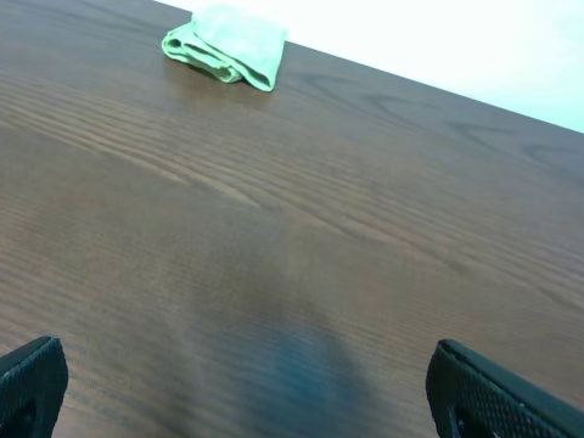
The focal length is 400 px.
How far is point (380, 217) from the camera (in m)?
0.344
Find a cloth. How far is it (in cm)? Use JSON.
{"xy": [229, 43], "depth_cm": 43.8}
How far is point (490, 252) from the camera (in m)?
0.340
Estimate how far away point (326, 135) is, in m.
0.415
